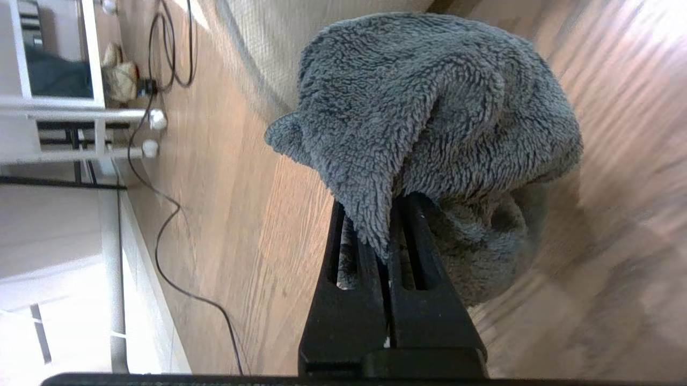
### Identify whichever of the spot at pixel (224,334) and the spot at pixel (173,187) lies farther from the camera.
Farther: the spot at pixel (173,187)

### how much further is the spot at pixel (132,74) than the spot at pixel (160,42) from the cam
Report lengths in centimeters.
27.6 centimetres.

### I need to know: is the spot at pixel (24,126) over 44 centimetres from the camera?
Yes.

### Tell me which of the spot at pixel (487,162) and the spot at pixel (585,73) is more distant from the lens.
The more distant is the spot at pixel (585,73).

